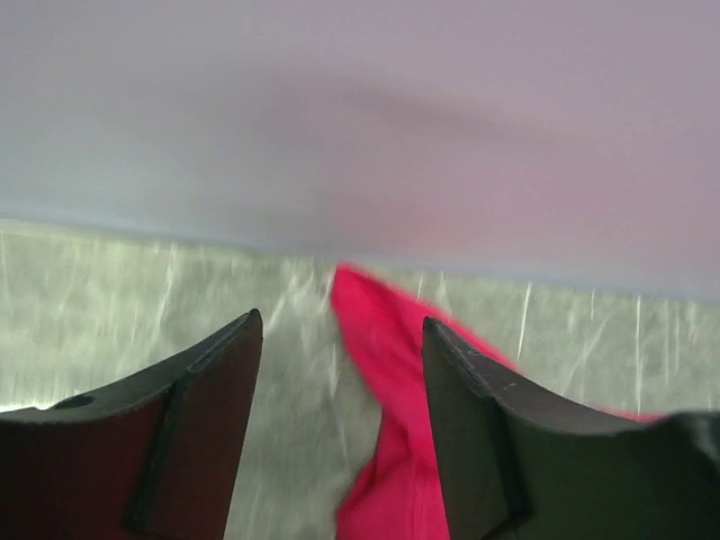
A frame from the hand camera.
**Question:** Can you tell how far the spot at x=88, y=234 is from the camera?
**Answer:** The spot at x=88, y=234 sits about 9.6 in away.

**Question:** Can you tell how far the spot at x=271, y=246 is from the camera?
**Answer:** The spot at x=271, y=246 sits about 11.2 in away.

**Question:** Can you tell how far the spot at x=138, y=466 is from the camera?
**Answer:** The spot at x=138, y=466 sits about 2.7 in away.

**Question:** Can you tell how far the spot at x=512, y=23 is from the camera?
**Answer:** The spot at x=512, y=23 sits about 5.0 in away.

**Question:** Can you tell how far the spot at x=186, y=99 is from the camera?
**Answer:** The spot at x=186, y=99 sits about 6.2 in away.

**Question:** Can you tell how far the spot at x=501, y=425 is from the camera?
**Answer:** The spot at x=501, y=425 sits about 2.7 in away.

